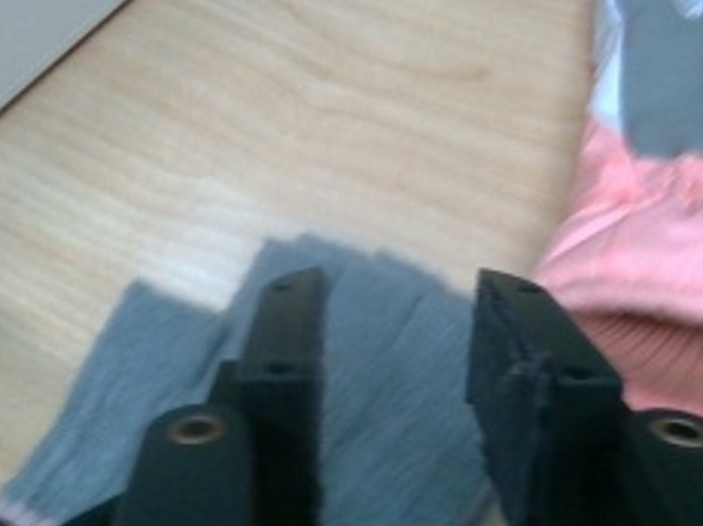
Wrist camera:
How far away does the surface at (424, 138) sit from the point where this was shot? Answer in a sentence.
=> The surface at (424, 138) lies at roughly 240 mm from the camera.
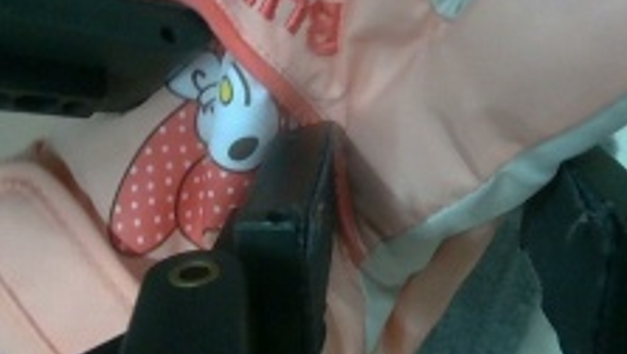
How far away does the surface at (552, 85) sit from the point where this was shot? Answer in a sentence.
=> The surface at (552, 85) lies at roughly 75 mm from the camera.
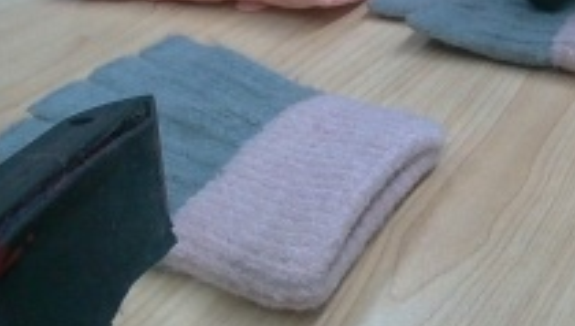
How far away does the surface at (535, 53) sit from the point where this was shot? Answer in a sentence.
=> The surface at (535, 53) lies at roughly 228 mm from the camera.
